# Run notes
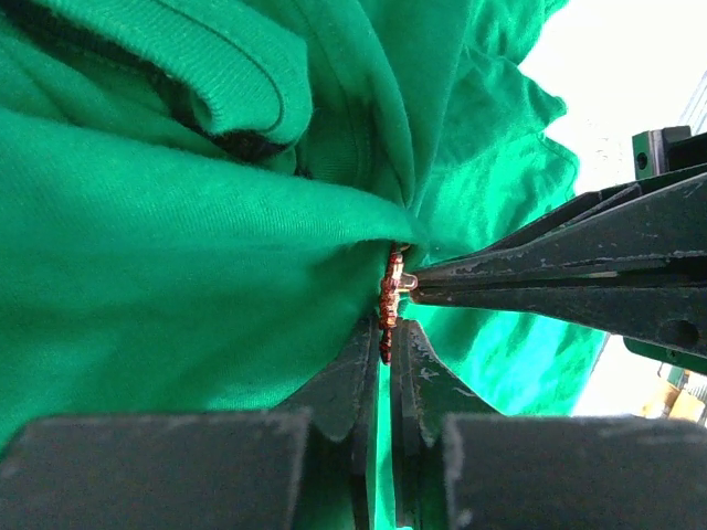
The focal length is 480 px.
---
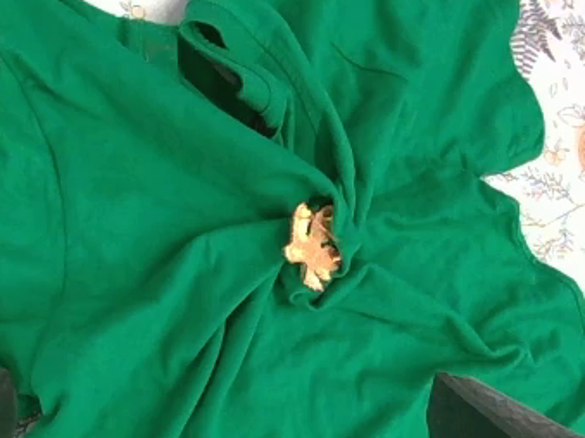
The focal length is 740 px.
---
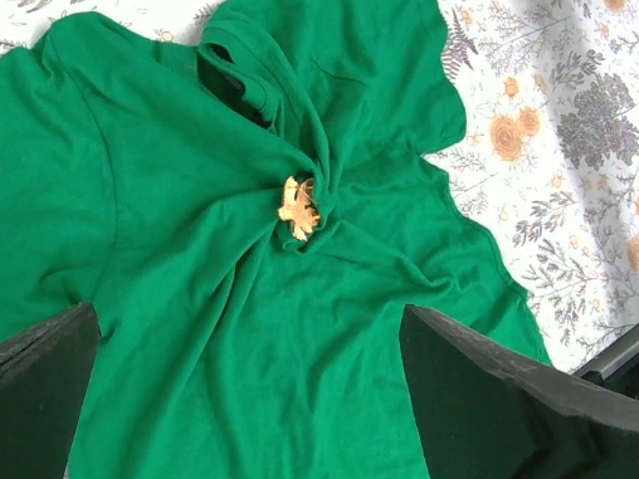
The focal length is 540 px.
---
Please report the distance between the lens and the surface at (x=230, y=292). 360 mm
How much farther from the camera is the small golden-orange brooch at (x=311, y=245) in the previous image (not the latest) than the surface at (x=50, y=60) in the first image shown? 282 mm
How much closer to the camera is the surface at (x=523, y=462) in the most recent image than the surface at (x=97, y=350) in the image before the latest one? 228 mm
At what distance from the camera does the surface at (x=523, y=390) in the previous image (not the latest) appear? 454 mm
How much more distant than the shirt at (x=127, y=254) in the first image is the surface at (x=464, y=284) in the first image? 34 mm
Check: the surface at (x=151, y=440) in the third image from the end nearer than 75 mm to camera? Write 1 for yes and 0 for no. 1
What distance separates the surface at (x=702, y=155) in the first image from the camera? 145 mm
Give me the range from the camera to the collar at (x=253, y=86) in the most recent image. 357 mm
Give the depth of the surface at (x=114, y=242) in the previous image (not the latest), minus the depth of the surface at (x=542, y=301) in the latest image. -187 mm
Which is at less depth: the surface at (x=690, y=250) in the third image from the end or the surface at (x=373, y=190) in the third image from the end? the surface at (x=690, y=250) in the third image from the end
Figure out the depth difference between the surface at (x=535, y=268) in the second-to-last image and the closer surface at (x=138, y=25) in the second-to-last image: 104 mm
